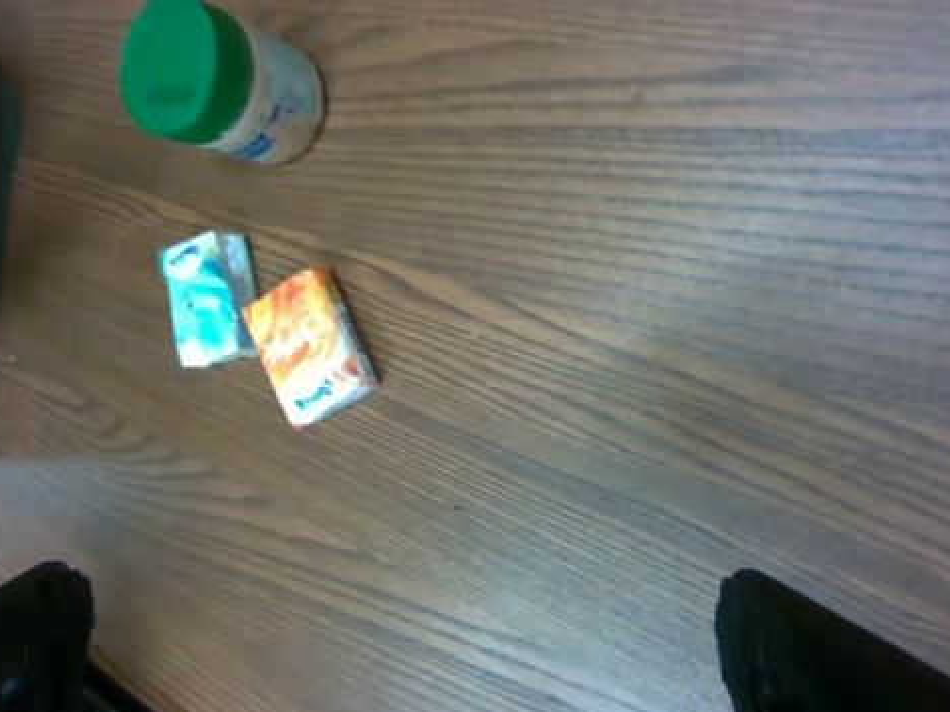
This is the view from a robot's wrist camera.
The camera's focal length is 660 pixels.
width (the snack bag @ (x=297, y=319)): 5.4 cm
nearest pick (the jar, the snack bag @ (x=297, y=319)): The jar
